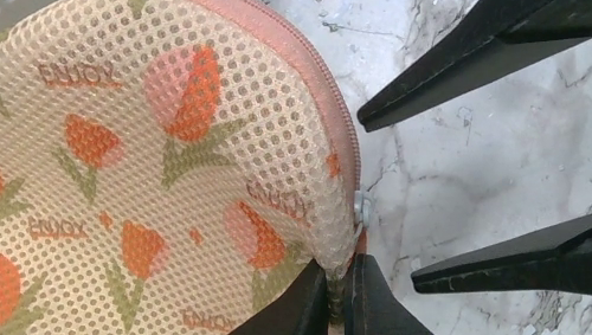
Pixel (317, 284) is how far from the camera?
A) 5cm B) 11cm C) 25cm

B)

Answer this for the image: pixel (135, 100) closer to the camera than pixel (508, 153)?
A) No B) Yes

B)

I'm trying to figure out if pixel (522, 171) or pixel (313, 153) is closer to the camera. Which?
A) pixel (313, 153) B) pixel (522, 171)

A)

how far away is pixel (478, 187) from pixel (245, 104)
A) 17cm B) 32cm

A)

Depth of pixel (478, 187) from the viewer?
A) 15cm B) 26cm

B)

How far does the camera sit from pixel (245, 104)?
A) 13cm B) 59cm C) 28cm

A)

